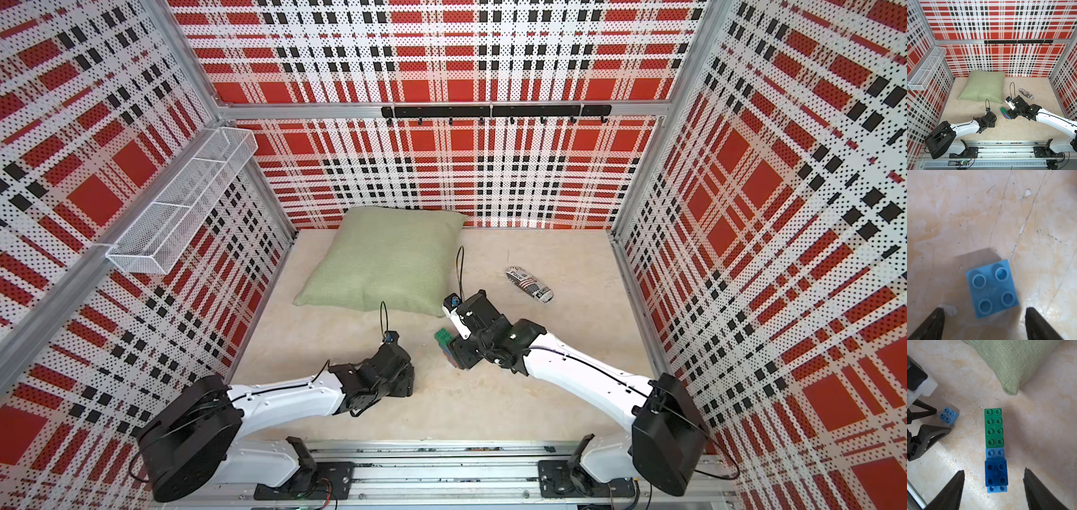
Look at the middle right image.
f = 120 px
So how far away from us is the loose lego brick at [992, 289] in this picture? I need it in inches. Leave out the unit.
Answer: 3.4
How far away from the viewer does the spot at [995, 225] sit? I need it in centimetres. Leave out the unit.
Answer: 10.7
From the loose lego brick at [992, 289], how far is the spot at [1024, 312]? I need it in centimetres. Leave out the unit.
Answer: 4.4
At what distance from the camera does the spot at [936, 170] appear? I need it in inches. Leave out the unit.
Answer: 3.9
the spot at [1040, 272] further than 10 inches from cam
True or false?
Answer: False.
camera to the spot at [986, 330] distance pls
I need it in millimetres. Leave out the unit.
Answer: 106
